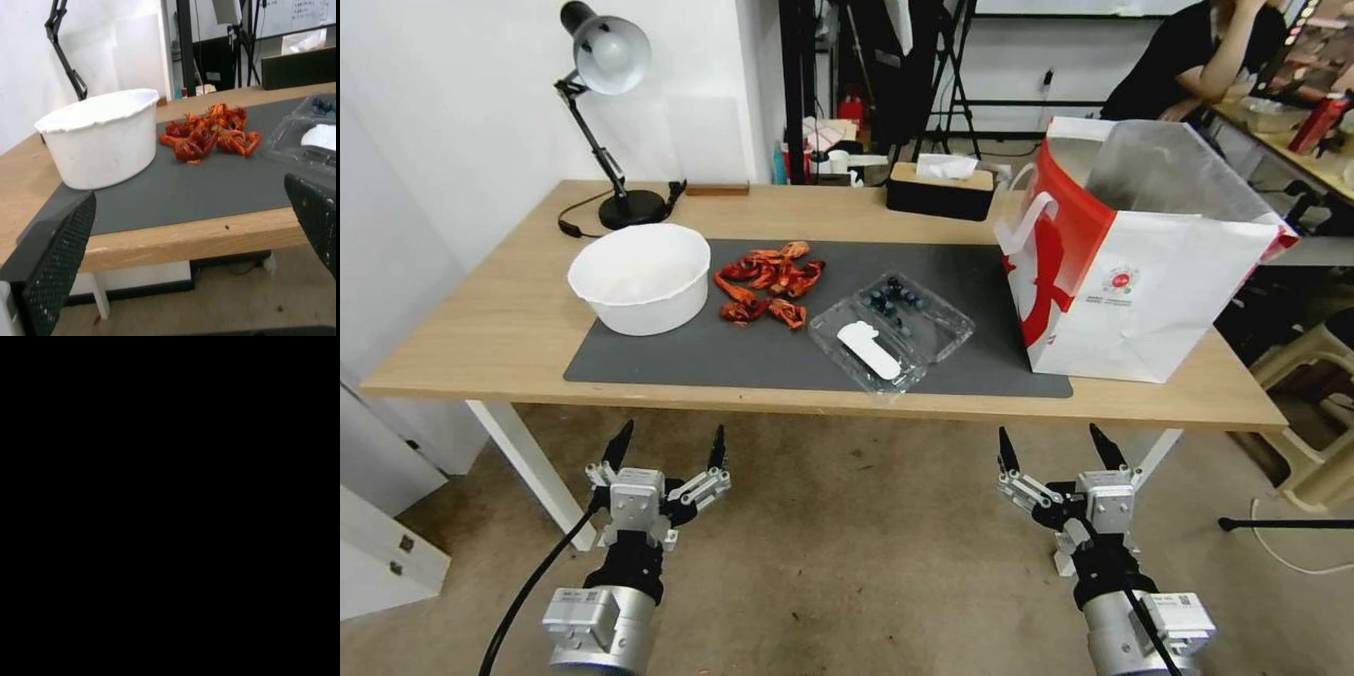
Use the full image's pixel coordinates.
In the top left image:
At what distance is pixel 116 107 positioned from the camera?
531mm

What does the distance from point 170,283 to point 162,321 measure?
14.1cm

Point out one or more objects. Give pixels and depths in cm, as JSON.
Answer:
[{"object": "white round bowl", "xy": [101, 136], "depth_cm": 34.5}]

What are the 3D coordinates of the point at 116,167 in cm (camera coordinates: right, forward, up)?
(-8.5, 37.3, 0.1)

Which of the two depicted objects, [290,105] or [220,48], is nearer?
[290,105]

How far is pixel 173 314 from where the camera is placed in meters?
1.078

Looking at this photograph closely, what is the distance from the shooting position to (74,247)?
96 mm

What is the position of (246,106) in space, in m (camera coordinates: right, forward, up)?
(0.219, 0.634, 0.128)

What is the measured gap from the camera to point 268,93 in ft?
2.337

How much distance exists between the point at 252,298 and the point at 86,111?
98.0 centimetres

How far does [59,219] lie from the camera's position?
9.2 cm

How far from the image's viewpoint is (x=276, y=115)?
0.529 m

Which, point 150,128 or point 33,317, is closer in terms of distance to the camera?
point 33,317

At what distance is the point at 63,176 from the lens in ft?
1.311

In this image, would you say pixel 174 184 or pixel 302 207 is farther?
pixel 174 184

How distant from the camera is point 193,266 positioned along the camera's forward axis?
120.3cm

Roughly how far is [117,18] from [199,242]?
2.384 feet

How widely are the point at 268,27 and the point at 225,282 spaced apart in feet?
7.503
